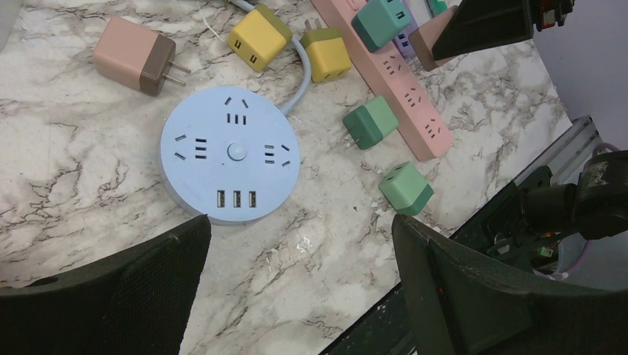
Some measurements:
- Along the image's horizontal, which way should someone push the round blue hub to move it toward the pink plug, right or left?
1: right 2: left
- 2
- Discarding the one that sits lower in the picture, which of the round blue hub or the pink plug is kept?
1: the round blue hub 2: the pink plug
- 2
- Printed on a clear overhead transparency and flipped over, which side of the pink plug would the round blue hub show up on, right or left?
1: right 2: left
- 2
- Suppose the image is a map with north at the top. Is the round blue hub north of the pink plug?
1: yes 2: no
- 2
